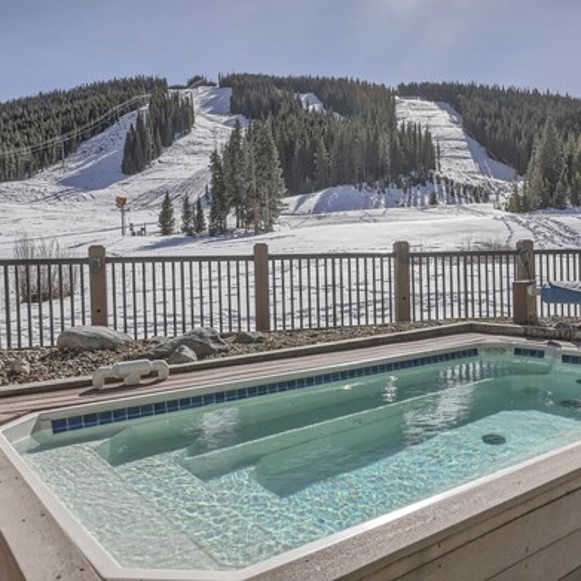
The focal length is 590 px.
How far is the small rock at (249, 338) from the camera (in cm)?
619.9
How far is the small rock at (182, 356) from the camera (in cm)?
514.1
